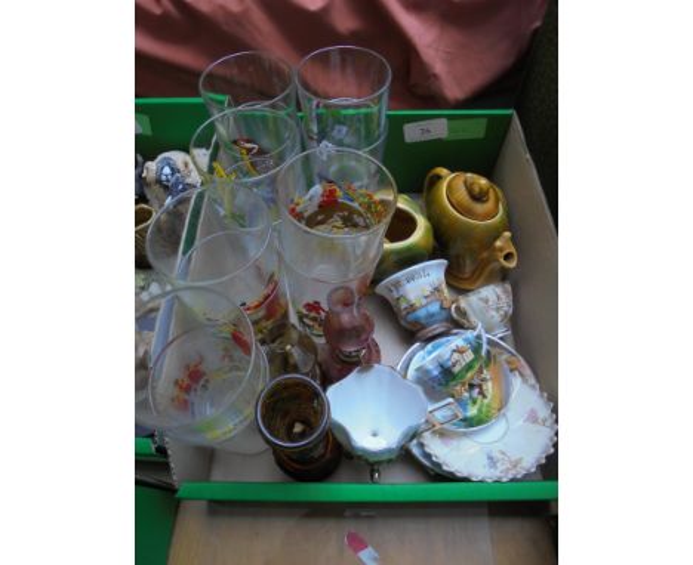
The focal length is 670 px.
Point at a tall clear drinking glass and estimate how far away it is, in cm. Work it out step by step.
Position in the image: (330, 227)
Edge pixels: (308, 332), (347, 150)
Size in pixels = √((347 - 308)² + (332 - 150)²) = 186 px
True size ≈ 13.4 cm
Distance from the camera = focal length × true size / size in pixels = 670 × 13.4 / 186 = 48.3 cm
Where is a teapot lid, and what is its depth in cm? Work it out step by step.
Position in the image: (473, 197)
Edge pixels: (449, 182), (498, 210)
Size in pixels = √((498 - 449)² + (210 - 182)²) = 56 px
True size ≈ 4.6 cm
Distance from the camera = focal length × true size / size in pixels = 670 × 4.6 / 56 = 55.0 cm
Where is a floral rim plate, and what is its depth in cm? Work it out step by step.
Position in the image: (499, 437)
Edge pixels: (436, 472), (547, 400)
Size in pixels = √((547 - 436)² + (472 - 400)²) = 132 px
True size ≈ 9.8 cm
Distance from the camera = focal length × true size / size in pixels = 670 × 9.8 / 132 = 49.7 cm
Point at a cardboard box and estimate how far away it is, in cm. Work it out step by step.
Position in the image: (527, 283)
Edge pixels: (311, 502), (495, 111)
Size in pixels = √((495 - 311)² + (502 - 111)²) = 432 px
True size ≈ 34.8 cm
Distance from the camera = focal length × true size / size in pixels = 670 × 34.8 / 432 = 54.0 cm
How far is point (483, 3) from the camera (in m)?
0.601
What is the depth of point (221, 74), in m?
0.558
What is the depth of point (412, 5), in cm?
60.3
